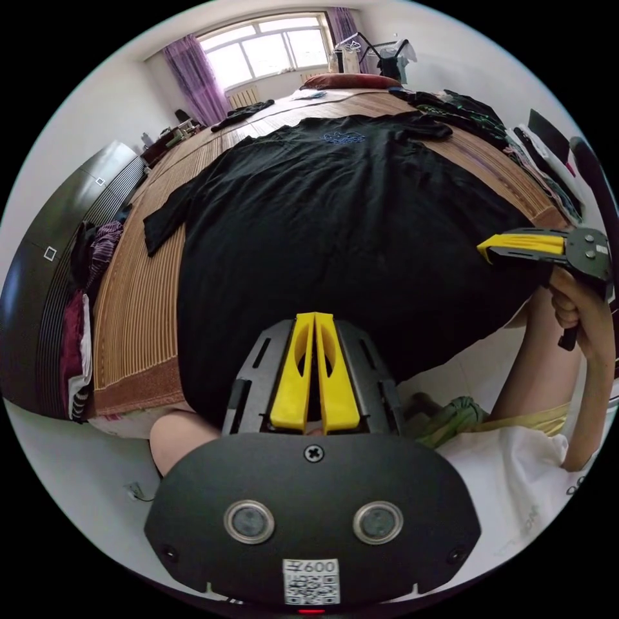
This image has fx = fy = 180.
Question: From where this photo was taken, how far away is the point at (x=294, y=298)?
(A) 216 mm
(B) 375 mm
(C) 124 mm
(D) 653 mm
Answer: (A) 216 mm

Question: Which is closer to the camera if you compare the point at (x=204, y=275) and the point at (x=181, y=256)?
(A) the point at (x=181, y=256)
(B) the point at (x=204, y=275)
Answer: (B) the point at (x=204, y=275)

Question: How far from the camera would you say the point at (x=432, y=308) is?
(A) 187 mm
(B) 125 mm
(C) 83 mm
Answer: (A) 187 mm

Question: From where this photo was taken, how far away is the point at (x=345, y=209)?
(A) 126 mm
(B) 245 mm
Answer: (B) 245 mm

